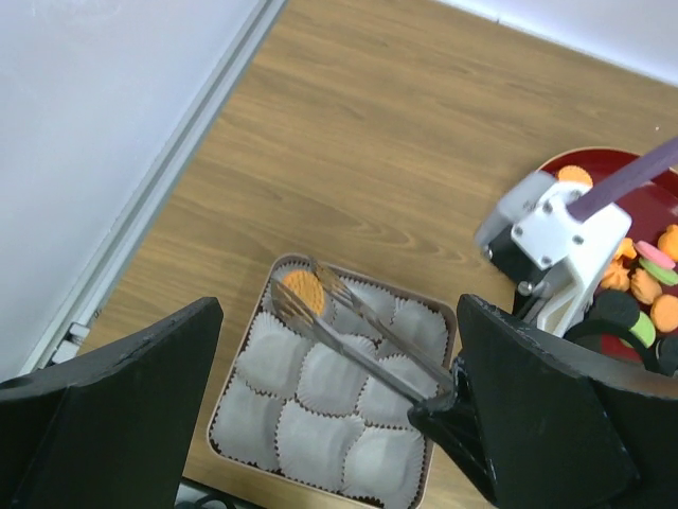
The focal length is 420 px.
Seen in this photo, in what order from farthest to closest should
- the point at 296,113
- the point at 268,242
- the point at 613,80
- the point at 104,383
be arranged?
the point at 613,80 → the point at 296,113 → the point at 268,242 → the point at 104,383

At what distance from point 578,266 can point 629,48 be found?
659 millimetres

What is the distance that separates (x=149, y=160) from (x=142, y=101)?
0.075 m

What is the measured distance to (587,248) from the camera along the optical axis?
0.485 feet

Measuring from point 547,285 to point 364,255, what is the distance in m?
0.297

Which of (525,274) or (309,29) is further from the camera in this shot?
(309,29)

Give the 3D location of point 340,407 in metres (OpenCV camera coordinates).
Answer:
(-0.002, 0.133, 0.366)

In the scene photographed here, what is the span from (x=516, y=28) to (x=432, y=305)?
18.95 inches

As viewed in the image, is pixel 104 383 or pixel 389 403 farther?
pixel 389 403

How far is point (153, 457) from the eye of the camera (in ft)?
0.318

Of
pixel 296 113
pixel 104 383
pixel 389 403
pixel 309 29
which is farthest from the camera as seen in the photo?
pixel 309 29

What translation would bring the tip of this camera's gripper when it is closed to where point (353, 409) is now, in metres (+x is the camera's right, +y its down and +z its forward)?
(0.011, 0.117, 0.216)

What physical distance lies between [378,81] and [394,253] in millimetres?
248

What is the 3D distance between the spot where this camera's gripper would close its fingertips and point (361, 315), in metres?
0.258

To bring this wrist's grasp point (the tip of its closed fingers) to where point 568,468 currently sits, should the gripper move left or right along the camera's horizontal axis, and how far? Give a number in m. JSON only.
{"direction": "right", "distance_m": 0.045}

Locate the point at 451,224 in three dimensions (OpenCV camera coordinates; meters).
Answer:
(0.126, -0.038, 0.479)

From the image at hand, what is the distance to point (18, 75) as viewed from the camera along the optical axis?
300 millimetres

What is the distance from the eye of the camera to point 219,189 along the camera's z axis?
18.10 inches

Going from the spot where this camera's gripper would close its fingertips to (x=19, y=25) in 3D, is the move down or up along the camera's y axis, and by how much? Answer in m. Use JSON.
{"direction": "up", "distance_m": 0.179}

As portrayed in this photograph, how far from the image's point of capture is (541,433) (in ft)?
0.287

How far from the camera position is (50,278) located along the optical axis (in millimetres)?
404

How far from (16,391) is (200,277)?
36.5 centimetres

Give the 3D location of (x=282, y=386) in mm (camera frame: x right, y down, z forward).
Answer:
(-54, 116, 372)

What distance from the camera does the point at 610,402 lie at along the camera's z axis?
64 mm

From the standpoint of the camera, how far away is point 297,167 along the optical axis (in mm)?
483

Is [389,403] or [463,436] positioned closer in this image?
[463,436]

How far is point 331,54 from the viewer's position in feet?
1.822
